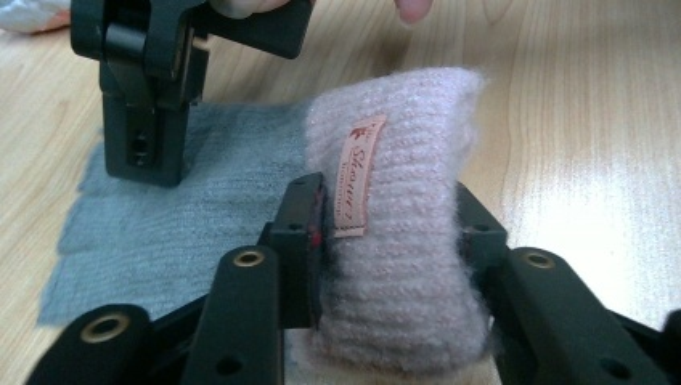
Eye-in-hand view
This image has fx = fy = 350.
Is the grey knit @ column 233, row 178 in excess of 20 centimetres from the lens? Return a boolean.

false

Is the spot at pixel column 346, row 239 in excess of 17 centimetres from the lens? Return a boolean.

false

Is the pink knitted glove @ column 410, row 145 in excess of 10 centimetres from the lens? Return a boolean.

false

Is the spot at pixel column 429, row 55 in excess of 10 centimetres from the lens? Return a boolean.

true

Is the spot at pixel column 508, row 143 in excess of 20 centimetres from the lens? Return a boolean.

false

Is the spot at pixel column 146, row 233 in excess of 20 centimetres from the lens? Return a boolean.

false

